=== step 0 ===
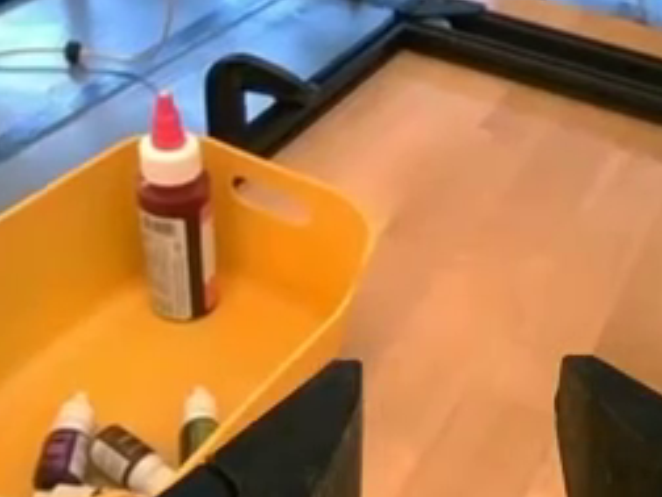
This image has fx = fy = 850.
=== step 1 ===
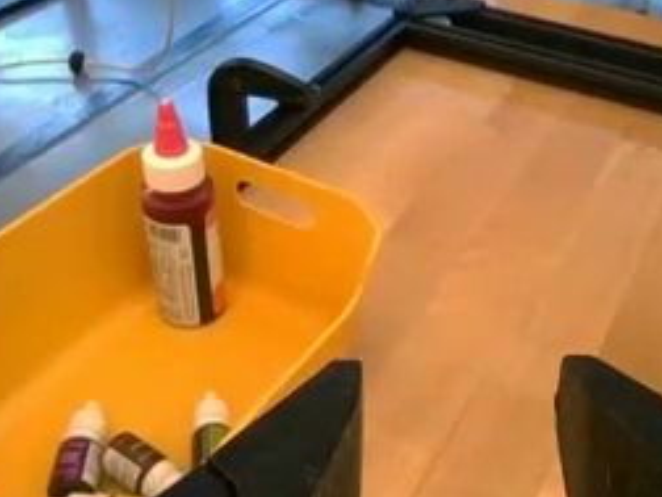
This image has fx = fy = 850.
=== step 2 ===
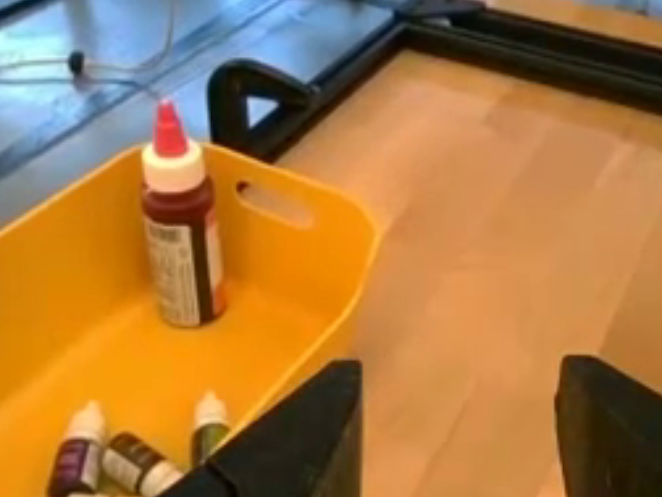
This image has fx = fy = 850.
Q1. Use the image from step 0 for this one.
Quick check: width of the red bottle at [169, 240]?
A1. 3.4 centimetres.

